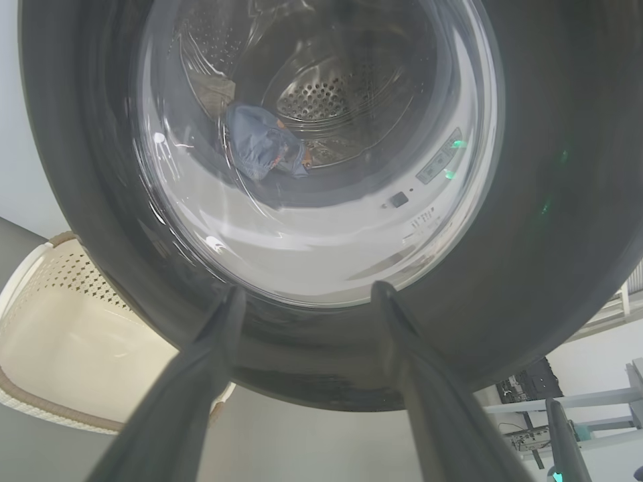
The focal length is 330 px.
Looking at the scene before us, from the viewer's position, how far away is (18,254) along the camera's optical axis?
0.472 metres

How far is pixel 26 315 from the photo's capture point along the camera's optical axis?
1.470 ft

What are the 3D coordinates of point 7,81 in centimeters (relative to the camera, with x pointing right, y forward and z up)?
(-32.1, 32.2, 16.4)

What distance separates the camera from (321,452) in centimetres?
75.0

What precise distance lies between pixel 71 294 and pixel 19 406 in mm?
211

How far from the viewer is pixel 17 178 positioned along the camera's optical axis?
0.409 meters

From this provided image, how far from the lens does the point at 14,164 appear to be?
39.3 cm

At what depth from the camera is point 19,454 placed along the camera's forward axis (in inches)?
14.33

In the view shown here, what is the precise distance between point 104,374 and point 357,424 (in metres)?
0.672

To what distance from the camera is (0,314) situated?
31.3cm

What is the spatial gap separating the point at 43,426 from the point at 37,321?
14.9 cm

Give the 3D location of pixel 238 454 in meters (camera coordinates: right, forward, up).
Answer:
(-0.154, 0.587, -0.402)

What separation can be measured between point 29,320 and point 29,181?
0.663 feet

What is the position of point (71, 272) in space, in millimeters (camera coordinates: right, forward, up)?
(-375, 479, -47)

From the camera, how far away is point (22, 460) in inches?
14.32

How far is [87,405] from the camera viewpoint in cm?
44.6

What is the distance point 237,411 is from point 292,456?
0.169 m

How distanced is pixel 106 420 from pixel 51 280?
0.815ft
